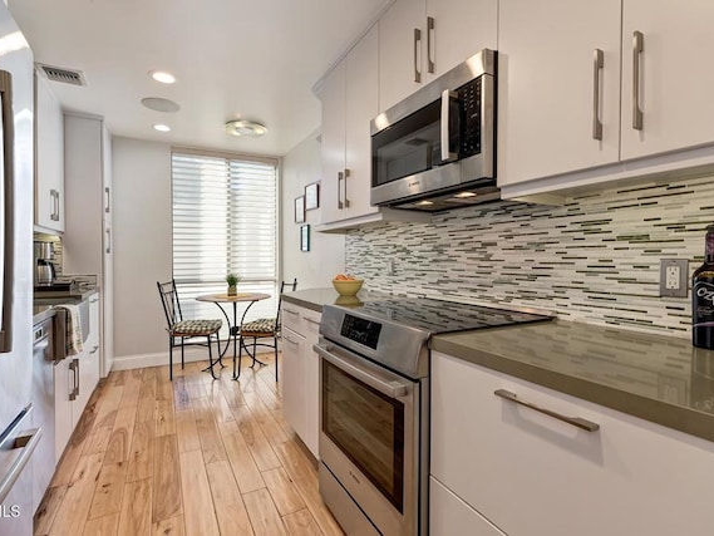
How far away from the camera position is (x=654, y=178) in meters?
1.07

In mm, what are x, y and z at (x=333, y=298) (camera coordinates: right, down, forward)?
(-137, 176, 2252)

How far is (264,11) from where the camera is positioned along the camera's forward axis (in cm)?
194

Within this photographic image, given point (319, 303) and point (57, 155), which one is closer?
point (319, 303)

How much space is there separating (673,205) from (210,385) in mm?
3560

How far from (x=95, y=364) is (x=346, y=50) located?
3.09 m

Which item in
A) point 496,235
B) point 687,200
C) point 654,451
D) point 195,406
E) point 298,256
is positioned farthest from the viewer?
point 298,256

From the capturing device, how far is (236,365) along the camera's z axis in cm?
416

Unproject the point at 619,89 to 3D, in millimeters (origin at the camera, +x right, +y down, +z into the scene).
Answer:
(660, -448, 957)

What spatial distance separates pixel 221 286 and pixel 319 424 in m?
3.11

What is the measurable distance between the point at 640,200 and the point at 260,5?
1857 millimetres

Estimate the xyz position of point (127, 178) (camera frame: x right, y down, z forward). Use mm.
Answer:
(-2386, -926, 4089)

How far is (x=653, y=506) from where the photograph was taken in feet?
2.16

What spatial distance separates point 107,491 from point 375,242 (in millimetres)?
2019

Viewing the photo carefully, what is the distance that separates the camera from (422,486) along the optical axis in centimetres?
119

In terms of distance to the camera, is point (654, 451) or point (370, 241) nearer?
point (654, 451)

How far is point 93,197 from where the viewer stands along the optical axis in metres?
3.46

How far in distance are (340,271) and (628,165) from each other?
242cm

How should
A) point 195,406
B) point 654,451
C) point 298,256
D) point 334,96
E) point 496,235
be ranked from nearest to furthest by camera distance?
point 654,451 < point 496,235 < point 334,96 < point 195,406 < point 298,256

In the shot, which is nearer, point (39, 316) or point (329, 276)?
point (39, 316)

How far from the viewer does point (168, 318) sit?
12.8ft

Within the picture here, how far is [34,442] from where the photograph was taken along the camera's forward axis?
1172mm

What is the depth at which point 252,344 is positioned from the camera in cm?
463
